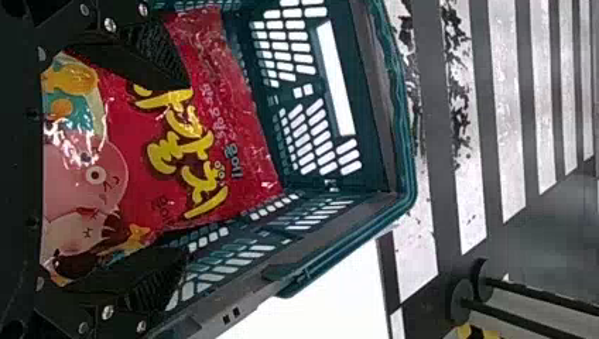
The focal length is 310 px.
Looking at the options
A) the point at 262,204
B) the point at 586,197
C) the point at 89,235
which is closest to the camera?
the point at 89,235

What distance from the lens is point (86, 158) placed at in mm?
179

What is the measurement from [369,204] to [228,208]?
0.374ft

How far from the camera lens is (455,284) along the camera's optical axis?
2.071 meters

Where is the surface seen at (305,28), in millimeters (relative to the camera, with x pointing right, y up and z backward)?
(5, 112, -244)

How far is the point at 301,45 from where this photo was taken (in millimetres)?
254

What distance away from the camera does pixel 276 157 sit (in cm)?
32.1

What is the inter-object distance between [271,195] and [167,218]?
0.110 m

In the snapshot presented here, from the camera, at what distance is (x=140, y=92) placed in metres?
0.202

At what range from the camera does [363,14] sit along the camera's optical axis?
196mm

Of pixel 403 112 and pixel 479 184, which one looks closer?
pixel 403 112

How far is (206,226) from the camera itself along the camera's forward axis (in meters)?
0.273

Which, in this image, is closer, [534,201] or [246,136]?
[246,136]

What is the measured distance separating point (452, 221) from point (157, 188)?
2215 mm

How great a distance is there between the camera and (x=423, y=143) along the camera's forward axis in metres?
1.834

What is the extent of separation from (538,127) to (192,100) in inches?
150.12

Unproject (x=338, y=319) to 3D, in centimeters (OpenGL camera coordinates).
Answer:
(5.0, -19.7, -39.4)
